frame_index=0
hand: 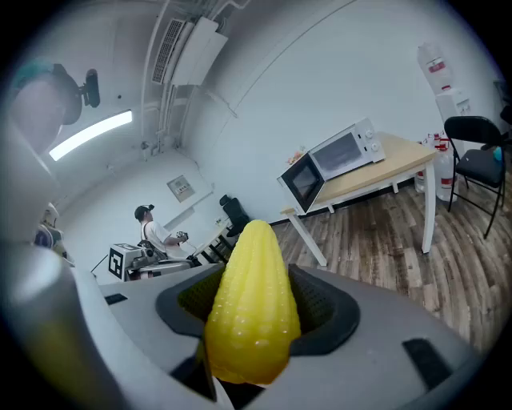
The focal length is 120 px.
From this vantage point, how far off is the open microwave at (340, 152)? 0.63 metres
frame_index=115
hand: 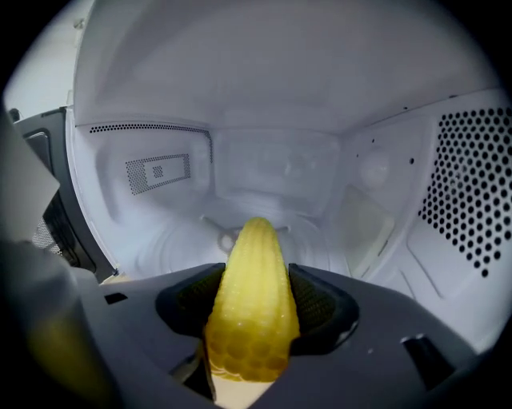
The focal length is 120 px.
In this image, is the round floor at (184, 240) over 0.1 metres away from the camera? yes
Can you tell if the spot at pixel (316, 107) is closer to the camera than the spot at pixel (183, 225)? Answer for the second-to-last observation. yes
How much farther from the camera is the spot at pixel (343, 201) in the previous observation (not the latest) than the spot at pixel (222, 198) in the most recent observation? 1.21 metres
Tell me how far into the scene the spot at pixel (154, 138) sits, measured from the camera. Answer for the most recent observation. 0.13 metres
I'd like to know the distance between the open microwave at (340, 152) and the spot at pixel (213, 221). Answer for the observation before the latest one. 2.76 metres
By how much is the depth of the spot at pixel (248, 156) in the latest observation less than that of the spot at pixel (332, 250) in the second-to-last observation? 0.87 metres
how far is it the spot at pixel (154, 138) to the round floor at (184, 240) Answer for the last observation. 0.16 metres
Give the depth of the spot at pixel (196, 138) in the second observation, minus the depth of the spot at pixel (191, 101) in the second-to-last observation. -1.56 metres
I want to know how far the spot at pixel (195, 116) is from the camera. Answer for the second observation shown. 0.16 metres
